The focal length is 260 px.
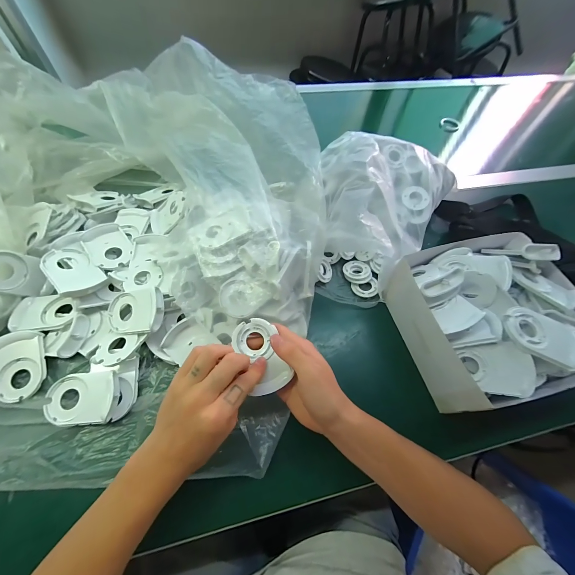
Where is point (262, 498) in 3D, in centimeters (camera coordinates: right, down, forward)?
(-2.8, 24.0, 29.3)

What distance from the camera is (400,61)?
4.897 ft

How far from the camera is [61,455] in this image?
11.42 inches

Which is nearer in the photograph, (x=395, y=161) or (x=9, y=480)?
(x=9, y=480)

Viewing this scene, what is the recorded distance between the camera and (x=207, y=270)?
1.100ft

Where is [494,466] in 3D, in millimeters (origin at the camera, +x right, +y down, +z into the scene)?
(684, 592, 848)

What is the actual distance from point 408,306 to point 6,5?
991mm

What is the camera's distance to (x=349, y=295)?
1.374 ft

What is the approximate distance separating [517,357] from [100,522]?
444 millimetres

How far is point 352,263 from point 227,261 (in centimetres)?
21.7

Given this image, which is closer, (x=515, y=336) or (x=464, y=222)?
(x=515, y=336)

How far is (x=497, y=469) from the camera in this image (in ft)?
2.773

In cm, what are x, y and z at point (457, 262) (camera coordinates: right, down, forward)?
(24.4, -3.7, 36.8)

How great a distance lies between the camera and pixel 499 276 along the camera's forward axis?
1.110ft

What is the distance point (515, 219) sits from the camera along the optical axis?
20.95 inches

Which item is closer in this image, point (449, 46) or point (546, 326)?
point (546, 326)

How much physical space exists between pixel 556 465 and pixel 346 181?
1585 millimetres

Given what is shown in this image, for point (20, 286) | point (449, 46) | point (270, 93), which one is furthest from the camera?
point (449, 46)

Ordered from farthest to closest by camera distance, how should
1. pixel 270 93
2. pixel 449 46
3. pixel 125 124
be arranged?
pixel 449 46 → pixel 270 93 → pixel 125 124

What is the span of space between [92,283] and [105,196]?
0.714 feet

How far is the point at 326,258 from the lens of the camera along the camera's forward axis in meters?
0.441

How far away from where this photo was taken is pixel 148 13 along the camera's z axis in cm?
124.3

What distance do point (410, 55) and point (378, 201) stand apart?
5.379ft
